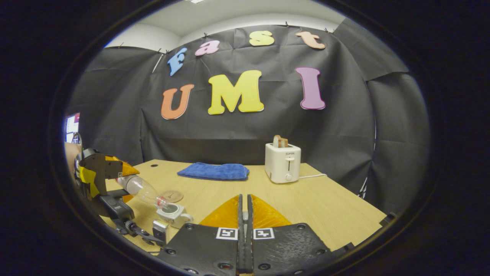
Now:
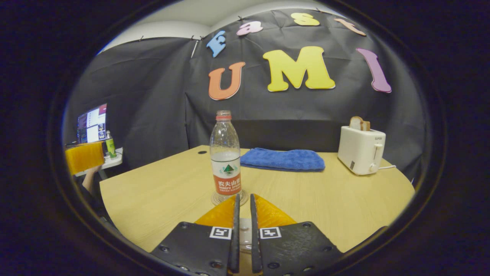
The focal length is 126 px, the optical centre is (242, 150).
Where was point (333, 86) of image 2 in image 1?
[262, 108]
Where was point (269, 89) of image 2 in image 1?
[209, 112]
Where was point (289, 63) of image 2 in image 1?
[228, 88]
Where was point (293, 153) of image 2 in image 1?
[224, 166]
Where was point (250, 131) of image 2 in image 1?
[193, 148]
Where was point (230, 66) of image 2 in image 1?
[181, 88]
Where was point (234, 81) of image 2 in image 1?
[182, 103]
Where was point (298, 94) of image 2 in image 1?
[232, 117]
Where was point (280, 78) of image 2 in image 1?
[218, 102]
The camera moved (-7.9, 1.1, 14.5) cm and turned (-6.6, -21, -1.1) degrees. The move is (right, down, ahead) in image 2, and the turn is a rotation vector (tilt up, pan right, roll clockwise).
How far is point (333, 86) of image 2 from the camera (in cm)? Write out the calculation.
Match in image 1: (262, 108)
Lens distortion: too large to triangulate
Depth by eye ≈ 42.6 cm
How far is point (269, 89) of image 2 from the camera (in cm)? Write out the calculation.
Match in image 1: (209, 112)
Lens distortion: too large to triangulate
Depth by eye ≈ 64.2 cm
